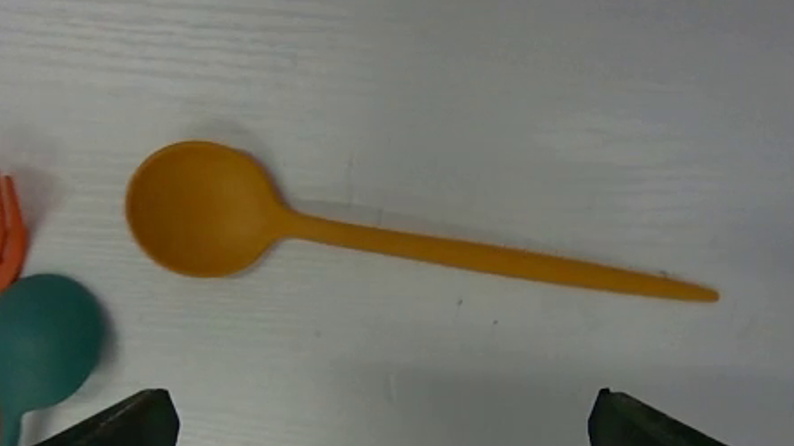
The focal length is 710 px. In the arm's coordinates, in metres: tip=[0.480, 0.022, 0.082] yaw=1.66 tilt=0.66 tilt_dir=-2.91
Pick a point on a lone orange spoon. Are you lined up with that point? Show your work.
Lone orange spoon: pixel (201, 206)
Spot straight below the gripper: (407, 326)
Error right in the picture ~ -0.062 m
Error up in the picture ~ 0.038 m
Picture right, in the arm's axes = (cos(yaw), sin(yaw)) = (cos(1.66), sin(1.66)) = (-0.089, 0.996)
Picture up, in the arm's axes = (-sin(yaw), cos(yaw)) = (-0.996, -0.089)
Move = error right * picture right + error up * picture up = -0.062 * (-0.089, 0.996) + 0.038 * (-0.996, -0.089) = (-0.032, -0.065) m
Goal = tip + move = (0.480, 0.022) + (-0.032, -0.065) = (0.448, -0.043) m
Length of the move = sqrt((-0.032)**2 + (-0.065)**2) = 0.072 m
Lined up (within 0.02 m)? 0.072 >= 0.02, so no
